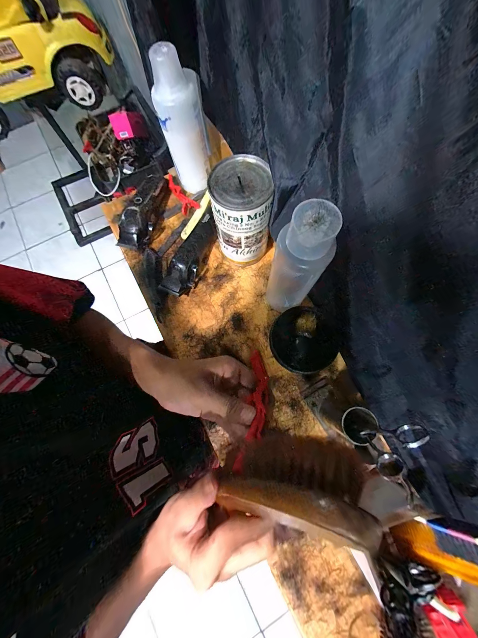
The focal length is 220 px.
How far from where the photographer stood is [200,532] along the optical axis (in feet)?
0.627

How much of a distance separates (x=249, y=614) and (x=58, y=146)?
3014 millimetres

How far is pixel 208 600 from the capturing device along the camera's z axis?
1.116m

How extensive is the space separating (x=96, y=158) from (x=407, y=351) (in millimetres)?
1168

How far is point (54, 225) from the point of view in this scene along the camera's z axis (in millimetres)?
1673

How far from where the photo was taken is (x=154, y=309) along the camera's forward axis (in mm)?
384

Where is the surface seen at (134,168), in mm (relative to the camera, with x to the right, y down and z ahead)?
(-396, -573, 843)

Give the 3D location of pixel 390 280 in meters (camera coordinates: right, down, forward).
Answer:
(0.194, -0.049, 0.284)

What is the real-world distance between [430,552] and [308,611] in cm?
17.5

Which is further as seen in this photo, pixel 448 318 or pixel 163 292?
pixel 163 292

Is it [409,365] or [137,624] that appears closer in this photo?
[409,365]

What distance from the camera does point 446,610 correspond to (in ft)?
0.540

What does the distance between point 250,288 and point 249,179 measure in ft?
0.544

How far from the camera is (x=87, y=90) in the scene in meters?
0.959

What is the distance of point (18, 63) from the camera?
0.850 m

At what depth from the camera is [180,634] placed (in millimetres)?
1051

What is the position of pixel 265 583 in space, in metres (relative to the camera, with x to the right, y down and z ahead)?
(0.126, 1.243, 1.044)

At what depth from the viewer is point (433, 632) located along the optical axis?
0.641ft

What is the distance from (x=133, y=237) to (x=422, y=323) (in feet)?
1.498

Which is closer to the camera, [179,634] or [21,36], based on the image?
[21,36]

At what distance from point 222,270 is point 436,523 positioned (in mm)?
403

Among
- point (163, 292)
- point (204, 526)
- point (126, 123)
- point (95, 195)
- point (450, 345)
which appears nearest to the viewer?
point (204, 526)

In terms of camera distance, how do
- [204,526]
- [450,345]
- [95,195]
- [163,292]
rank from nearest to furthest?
[204,526] → [450,345] → [163,292] → [95,195]
